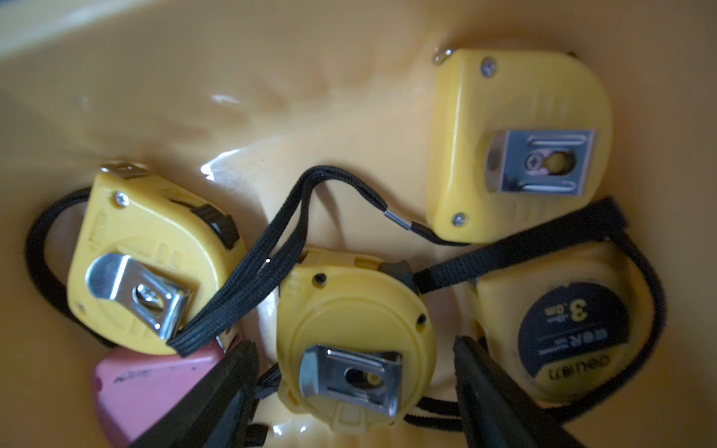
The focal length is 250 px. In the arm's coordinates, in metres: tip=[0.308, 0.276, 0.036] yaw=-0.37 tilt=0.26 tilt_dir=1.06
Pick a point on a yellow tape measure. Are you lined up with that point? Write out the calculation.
Yellow tape measure: at (348, 302)
Where the gripper would land: (355, 361)
Error right in the picture: about -0.003 m
Error up in the picture: about 0.026 m
Picture right, in the arm's axes = (cos(yaw), sin(yaw)) = (cos(-0.37), sin(-0.37)) = (0.932, -0.362)
Picture up, in the arm's axes = (-sin(yaw), cos(yaw)) = (0.362, 0.932)
Move = error right * picture right + error up * picture up = -0.003 * (0.932, -0.362) + 0.026 * (0.362, 0.932) = (0.007, 0.025) m
New position = tip + move = (0.308, 0.276) + (0.007, 0.025) = (0.315, 0.301) m
Length of the move = sqrt(0.007^2 + 0.025^2) = 0.026 m
Lined up (within 0.02 m)? 0.026 >= 0.02, so no
